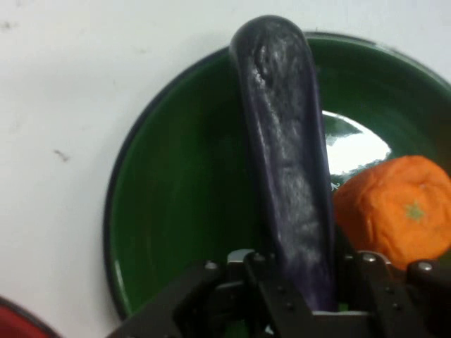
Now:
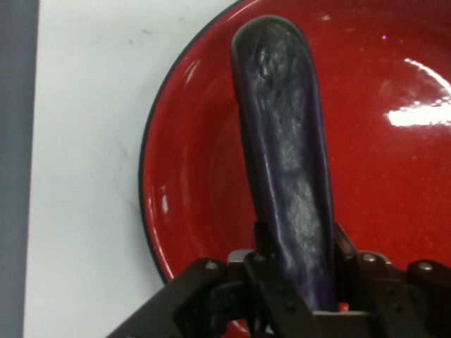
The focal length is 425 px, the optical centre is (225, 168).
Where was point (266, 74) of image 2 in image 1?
moved
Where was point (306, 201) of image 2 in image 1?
moved
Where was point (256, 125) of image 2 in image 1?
moved
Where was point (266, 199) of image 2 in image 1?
moved
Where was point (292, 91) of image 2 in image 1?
moved
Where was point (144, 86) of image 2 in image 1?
out of view
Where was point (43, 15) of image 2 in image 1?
out of view
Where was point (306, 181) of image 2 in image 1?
moved
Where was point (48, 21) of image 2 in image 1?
out of view
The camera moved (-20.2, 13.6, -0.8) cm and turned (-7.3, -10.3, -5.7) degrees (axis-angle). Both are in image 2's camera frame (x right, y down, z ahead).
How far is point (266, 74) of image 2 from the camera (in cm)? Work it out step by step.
In image 1: it moved, so can't triangulate
Depth ≈ 16.4 cm
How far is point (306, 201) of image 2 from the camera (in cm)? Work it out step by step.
In image 1: it moved, so can't triangulate
Depth ≈ 16.0 cm
